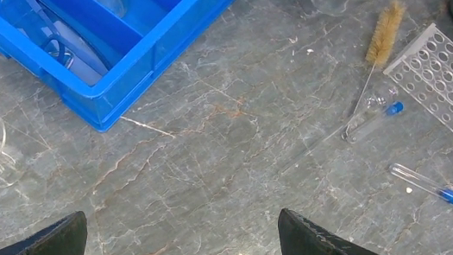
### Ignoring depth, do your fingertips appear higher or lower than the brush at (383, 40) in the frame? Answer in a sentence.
In the frame, the fingertips appear lower than the brush at (383, 40).

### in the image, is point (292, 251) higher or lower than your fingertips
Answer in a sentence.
In the image, point (292, 251) appears lower than the fingertips.

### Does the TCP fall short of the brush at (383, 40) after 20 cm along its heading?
Yes

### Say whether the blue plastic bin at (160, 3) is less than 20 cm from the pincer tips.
No

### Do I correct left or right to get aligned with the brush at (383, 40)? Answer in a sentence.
With respect to the fingers, the brush at (383, 40) is located on the right.

